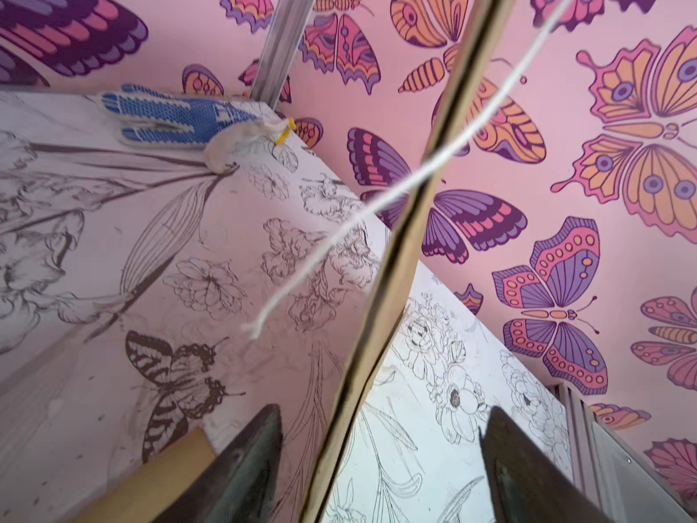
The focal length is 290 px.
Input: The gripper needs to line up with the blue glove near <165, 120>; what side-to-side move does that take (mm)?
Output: Left 249 millimetres
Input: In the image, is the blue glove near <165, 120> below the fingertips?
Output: No
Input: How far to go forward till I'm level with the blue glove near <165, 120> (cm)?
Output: About 30.0 centimetres
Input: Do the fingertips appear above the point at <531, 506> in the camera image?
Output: Yes
